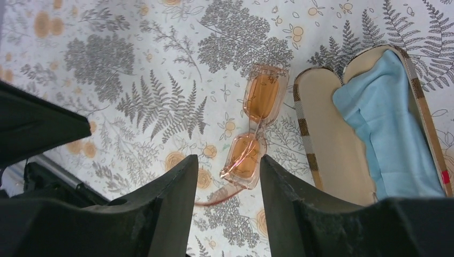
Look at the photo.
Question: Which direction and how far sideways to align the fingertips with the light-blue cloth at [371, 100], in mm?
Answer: 135 to the right

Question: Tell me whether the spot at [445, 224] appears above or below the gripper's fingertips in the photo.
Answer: below

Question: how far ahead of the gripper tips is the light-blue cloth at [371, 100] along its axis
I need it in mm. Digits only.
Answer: 80

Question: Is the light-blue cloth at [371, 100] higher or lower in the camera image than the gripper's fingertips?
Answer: higher

